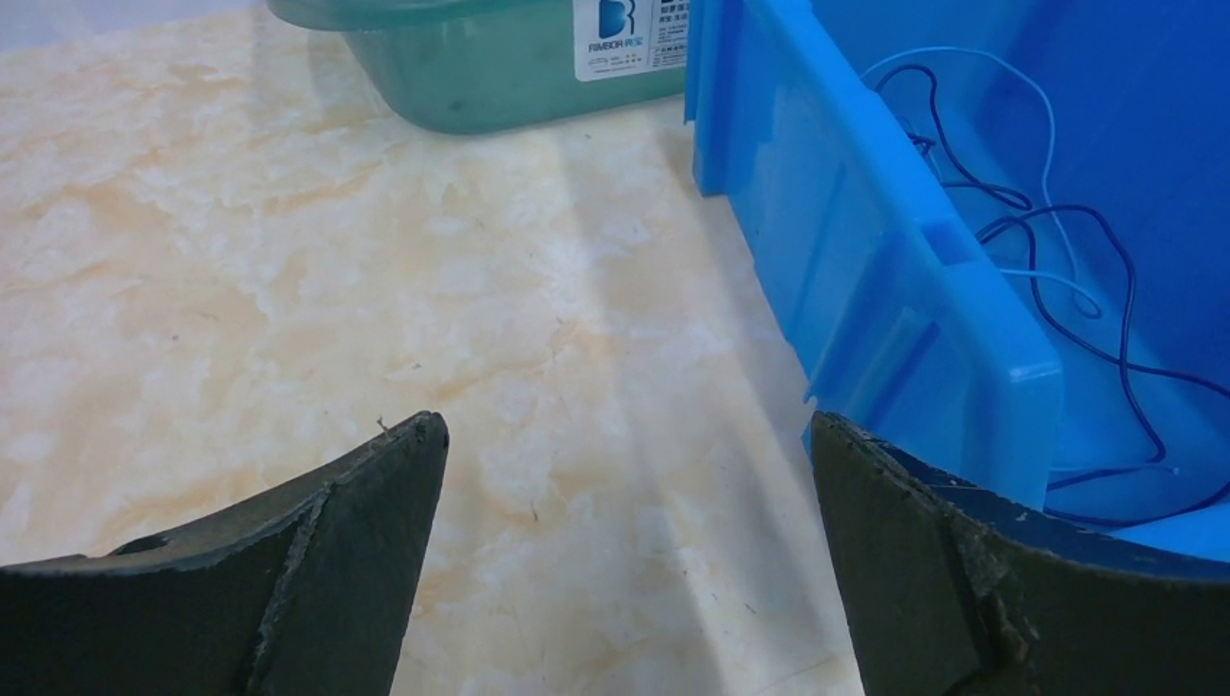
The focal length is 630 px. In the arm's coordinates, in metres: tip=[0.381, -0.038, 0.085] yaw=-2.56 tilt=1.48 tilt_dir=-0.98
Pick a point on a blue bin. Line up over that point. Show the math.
Blue bin: pixel (1082, 105)
Spot straight below the gripper: (640, 527)
Gap right in the picture ≈ 0.173 m
Gap up in the picture ≈ 0.143 m
Picture right, in the arm's axes = (cos(yaw), sin(yaw)) = (cos(-2.56), sin(-2.56)) = (-0.836, -0.549)
Picture up, in the arm's axes = (-sin(yaw), cos(yaw)) = (0.549, -0.836)
Move = gap right × picture right + gap up × picture up = 0.173 × (-0.836, -0.549) + 0.143 × (0.549, -0.836) = (-0.066, -0.215) m
Goal = tip + move = (0.381, -0.038) + (-0.066, -0.215) = (0.315, -0.253) m
Distance to move = √((-0.066)² + (-0.215)²) = 0.225 m
Lined up already (within 0.02 m)? 0.225 ≥ 0.02, so no
